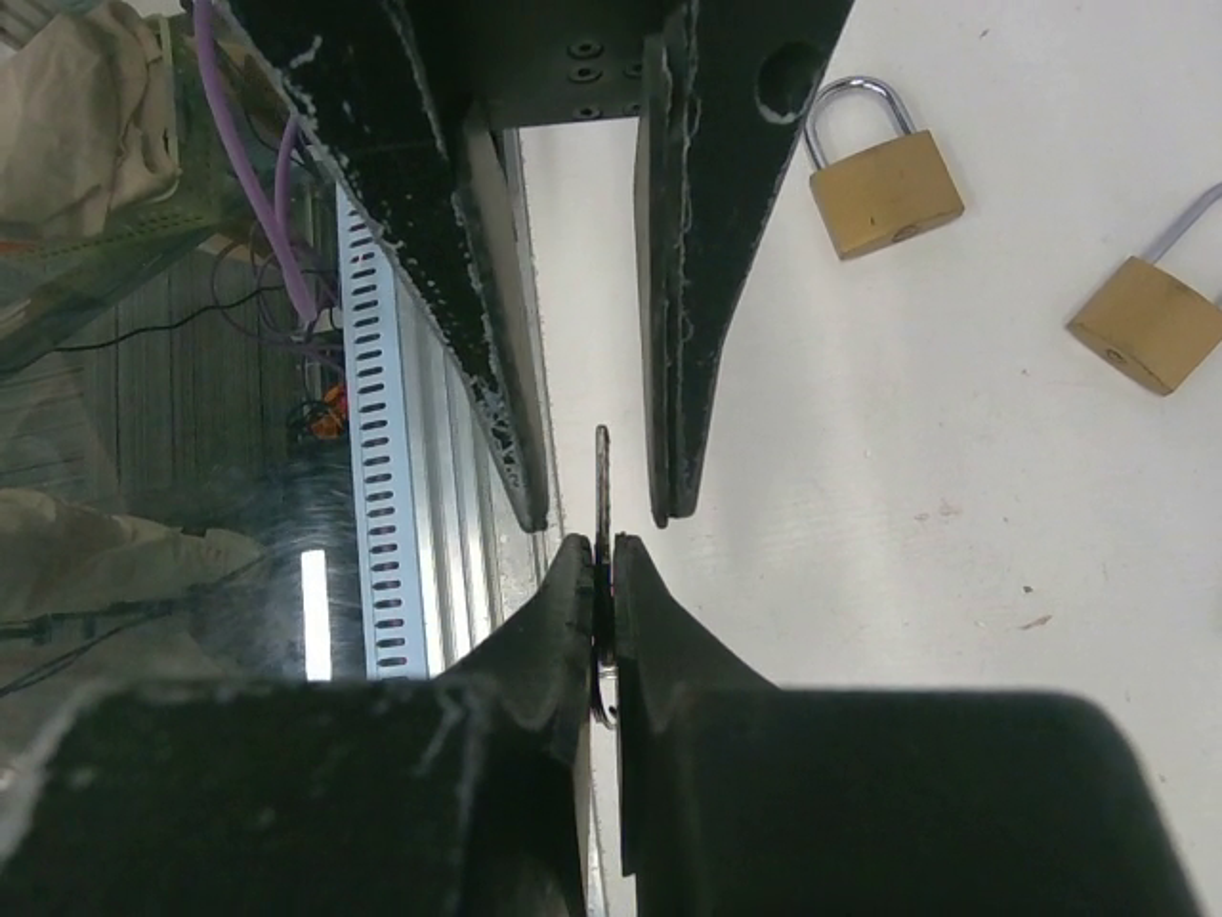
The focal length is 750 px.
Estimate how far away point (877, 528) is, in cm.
38.5
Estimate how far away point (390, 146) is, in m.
0.090
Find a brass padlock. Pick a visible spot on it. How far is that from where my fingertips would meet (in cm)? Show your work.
Where the fingertips would meet: pixel (606, 551), depth ≈ 14.9 cm
Brass padlock: pixel (884, 195), depth ≈ 39.1 cm
Forward = object depth - fingertip depth = 39.1 - 14.9 = 24.2 cm
Right of the fingertips ≈ 14.5 cm
Down from the fingertips ≈ -15.9 cm
Distance = √(forward² + right² + down²) = √(24.2² + 14.5² + (-15.9)²) = 32.4 cm
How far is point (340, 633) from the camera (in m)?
0.460
